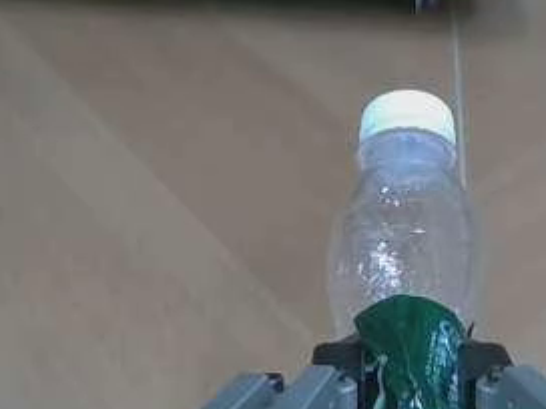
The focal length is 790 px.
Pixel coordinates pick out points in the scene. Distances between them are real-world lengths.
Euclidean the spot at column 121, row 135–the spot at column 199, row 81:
0.08m.
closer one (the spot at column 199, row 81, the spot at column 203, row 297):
The spot at column 203, row 297.
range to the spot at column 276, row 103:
0.56m.
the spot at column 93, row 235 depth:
0.47m.
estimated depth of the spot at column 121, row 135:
0.54m.
